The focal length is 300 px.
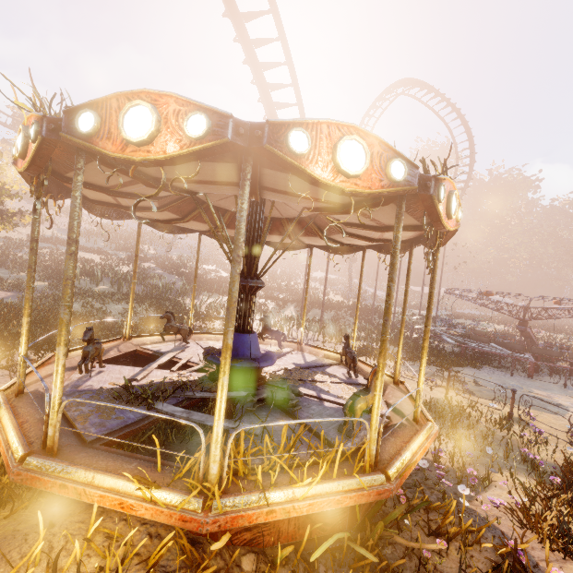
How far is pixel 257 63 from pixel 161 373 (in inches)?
491

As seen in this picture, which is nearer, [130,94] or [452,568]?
[130,94]

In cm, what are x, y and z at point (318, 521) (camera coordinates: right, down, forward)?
(39, 285, 360)

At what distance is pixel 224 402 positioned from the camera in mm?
2974

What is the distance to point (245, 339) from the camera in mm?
6377

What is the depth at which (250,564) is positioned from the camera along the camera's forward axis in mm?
3137

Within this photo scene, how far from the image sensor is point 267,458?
3769 mm

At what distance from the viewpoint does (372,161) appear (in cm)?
304

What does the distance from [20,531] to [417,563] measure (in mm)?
4387

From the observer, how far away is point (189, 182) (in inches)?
155

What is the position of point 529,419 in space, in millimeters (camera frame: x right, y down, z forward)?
(7738, 4228, 9376)

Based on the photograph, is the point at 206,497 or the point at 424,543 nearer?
the point at 206,497

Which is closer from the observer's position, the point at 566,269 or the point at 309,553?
the point at 309,553

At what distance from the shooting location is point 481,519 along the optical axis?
4743 mm

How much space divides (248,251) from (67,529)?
16.3 feet

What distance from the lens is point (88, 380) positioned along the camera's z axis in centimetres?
554

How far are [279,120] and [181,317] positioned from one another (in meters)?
15.0

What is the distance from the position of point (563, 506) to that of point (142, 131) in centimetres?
897

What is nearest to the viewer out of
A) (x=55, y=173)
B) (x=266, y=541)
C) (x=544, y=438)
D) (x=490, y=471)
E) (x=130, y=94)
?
(x=130, y=94)

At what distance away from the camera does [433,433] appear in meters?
4.79

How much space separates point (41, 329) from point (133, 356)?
4.99 m

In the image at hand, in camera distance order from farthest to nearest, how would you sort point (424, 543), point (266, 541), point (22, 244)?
point (22, 244) > point (424, 543) > point (266, 541)

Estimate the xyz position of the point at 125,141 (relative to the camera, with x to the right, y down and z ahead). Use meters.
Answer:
(-1.53, -1.37, 2.80)
